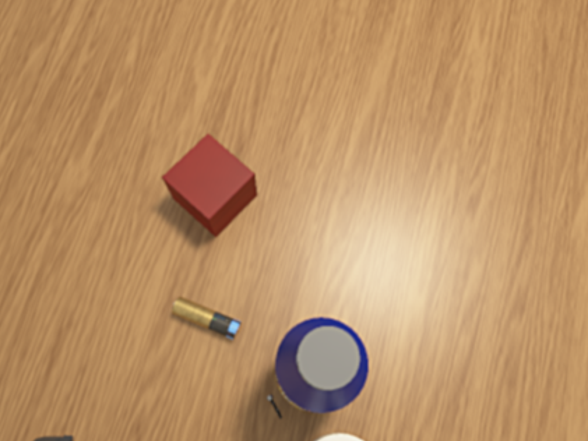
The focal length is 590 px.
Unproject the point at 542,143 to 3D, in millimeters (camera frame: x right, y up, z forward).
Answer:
(208, 65, 489)

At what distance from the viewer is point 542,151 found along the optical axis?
1.597 feet

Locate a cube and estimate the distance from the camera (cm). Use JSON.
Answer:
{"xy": [211, 184], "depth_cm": 42.1}

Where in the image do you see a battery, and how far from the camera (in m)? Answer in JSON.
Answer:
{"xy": [206, 317], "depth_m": 0.426}

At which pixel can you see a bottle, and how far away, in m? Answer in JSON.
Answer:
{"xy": [321, 364], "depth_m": 0.280}

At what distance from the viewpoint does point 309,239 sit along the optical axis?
1.508ft

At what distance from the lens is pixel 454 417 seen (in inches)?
16.58

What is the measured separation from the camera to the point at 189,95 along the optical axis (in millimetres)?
495

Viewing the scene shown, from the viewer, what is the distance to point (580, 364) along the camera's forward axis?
43.4 cm

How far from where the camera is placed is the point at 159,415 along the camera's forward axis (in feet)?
1.372

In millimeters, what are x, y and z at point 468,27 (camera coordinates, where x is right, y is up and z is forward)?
(155, 171, 522)

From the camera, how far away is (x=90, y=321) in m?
0.437

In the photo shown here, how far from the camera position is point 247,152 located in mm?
481
